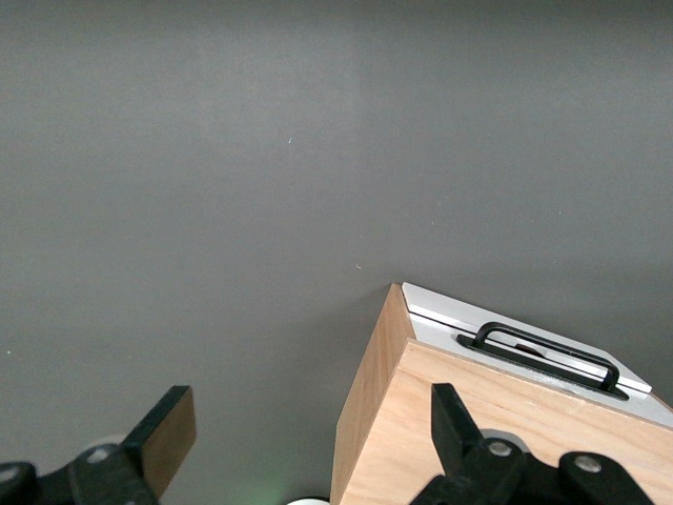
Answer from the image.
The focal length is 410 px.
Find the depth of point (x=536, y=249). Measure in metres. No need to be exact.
0.59 metres

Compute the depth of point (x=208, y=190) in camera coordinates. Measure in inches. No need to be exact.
23 inches

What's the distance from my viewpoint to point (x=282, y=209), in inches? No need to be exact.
23 inches

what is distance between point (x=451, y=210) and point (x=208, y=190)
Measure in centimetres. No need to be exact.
35 centimetres

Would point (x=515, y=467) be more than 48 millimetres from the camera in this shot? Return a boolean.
true

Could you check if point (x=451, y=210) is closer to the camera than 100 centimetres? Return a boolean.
true

